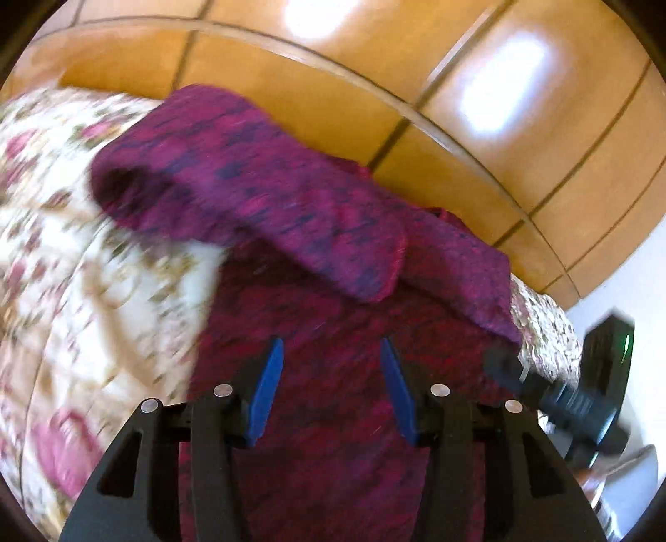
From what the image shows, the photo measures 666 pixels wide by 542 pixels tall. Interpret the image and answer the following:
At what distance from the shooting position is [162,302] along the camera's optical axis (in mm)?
138

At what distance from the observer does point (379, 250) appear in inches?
7.49

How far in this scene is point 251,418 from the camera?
6.7 centimetres

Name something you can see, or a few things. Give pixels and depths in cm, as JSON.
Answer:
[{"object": "magenta floral garment", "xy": [333, 375], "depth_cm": 15.5}]

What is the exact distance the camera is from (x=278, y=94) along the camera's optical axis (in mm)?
322

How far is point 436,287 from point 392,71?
0.321m

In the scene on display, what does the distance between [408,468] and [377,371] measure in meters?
0.072

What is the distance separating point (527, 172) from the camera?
1.279 ft

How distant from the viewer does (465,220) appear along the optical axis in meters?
0.509

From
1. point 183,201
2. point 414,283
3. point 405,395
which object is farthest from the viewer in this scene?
point 414,283

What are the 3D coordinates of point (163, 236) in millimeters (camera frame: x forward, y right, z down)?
(162, -123, -33)

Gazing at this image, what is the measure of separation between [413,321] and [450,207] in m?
0.371

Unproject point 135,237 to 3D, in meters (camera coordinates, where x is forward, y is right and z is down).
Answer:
(0.148, -0.141, -0.032)

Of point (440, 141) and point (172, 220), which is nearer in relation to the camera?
point (172, 220)

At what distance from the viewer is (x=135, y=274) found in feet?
0.447

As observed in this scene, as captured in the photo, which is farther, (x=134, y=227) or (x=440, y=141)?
(x=440, y=141)

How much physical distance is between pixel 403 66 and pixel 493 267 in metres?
0.320

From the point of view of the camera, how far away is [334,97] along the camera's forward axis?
0.328m
